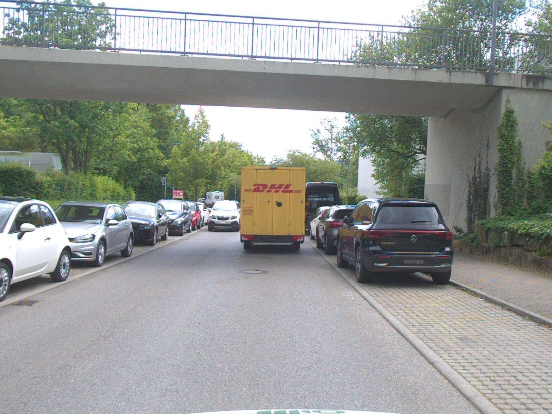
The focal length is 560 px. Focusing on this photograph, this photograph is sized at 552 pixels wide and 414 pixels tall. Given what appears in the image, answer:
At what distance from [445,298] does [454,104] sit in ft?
35.4

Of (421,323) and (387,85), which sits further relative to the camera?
(387,85)

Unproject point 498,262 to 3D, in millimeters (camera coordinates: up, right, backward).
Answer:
(-1381, 5879, -14759)

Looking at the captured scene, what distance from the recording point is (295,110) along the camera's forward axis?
21.0 m

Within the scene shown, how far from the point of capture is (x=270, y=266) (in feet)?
46.5

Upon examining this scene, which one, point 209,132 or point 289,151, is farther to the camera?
point 289,151

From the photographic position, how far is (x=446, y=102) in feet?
59.9

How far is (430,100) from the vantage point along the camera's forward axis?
18163 mm

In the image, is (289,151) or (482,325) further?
(289,151)

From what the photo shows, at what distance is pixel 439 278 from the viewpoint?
11.3 meters

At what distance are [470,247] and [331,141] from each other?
62484 mm

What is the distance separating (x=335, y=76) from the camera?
1664 cm

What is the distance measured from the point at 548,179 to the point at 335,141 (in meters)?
62.4

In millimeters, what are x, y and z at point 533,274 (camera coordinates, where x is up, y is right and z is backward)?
(-1389, 5559, -12067)

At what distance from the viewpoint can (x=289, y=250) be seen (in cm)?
1919

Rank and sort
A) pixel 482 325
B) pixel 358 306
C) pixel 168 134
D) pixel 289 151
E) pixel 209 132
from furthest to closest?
pixel 168 134
pixel 289 151
pixel 209 132
pixel 358 306
pixel 482 325

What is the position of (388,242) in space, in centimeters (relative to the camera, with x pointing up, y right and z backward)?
(-64, 213, -1057)

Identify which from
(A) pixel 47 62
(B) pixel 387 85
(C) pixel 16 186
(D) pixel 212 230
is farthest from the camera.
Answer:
(D) pixel 212 230

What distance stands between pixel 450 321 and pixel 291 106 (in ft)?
46.6

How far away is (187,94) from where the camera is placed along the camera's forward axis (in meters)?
17.3

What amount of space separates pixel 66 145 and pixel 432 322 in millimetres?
26359

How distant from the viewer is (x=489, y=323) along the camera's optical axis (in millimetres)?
7293

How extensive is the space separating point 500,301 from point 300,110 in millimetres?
13487
